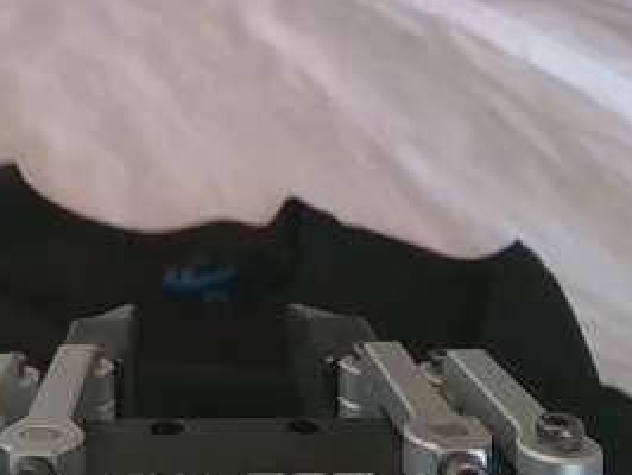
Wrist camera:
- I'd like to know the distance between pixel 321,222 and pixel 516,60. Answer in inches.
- About 27.8 inches.
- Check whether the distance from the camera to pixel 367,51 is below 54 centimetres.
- No.
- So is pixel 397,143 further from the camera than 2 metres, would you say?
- No.
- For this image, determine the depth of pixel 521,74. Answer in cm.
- About 108.3 centimetres.
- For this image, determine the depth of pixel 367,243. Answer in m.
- About 0.505 metres.
